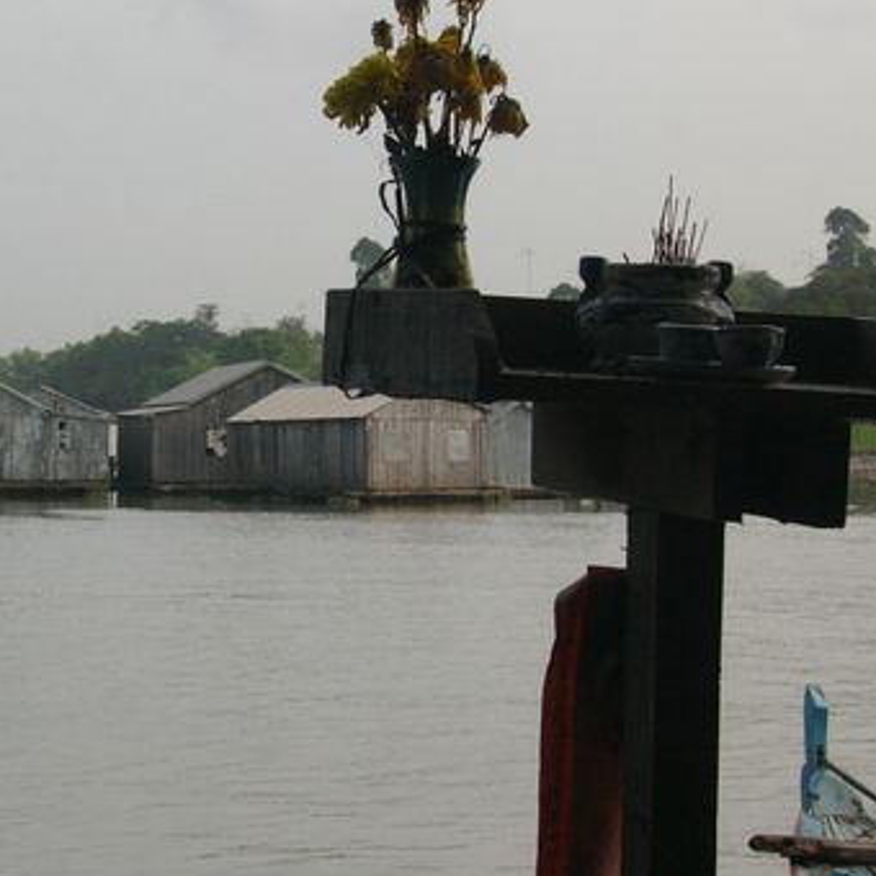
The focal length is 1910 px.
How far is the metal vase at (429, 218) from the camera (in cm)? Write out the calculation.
Edges: (434, 148), (434, 289)
Actual size: about 30.6 cm
Apparent size = 289 - 148 = 141 px
Depth = focal length * actual size / apparent size = 1910 * 30.6 / 141 = 414.5 cm
